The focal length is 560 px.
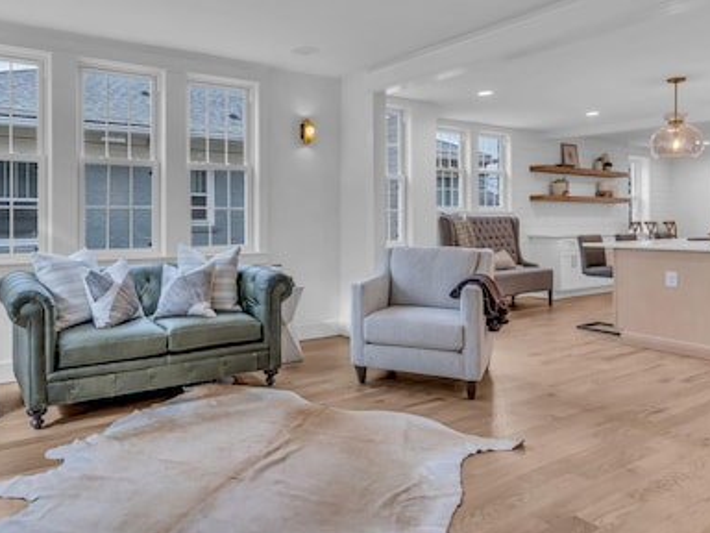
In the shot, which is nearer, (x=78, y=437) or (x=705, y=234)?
(x=78, y=437)

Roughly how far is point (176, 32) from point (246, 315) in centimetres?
206

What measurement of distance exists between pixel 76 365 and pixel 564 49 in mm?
4115

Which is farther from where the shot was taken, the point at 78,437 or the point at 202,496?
the point at 78,437

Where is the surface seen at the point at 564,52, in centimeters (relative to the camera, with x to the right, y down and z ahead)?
(162, -169, 459)

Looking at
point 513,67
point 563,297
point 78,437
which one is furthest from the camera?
point 563,297

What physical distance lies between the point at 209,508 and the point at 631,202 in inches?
374

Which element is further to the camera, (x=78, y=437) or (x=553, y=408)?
(x=553, y=408)

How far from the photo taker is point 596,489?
2.58 metres

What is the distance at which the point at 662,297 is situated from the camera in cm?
521

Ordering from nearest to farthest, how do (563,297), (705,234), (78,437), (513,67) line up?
(78,437), (513,67), (563,297), (705,234)

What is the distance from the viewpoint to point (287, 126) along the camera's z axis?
4968mm

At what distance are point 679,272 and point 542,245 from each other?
2967 millimetres

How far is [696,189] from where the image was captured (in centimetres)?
1046

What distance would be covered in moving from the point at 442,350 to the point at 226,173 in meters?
2.35

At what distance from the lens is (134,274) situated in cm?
368

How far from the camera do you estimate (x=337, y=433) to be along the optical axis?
2964mm

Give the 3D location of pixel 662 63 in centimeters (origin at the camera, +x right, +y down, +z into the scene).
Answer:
(255, -173, 504)

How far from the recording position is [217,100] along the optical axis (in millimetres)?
4640

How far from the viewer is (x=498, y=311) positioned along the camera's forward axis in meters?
3.82

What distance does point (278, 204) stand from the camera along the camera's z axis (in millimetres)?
4952

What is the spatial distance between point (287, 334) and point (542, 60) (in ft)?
10.0

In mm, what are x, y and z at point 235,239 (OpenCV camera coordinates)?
(-1058, -240, 4845)
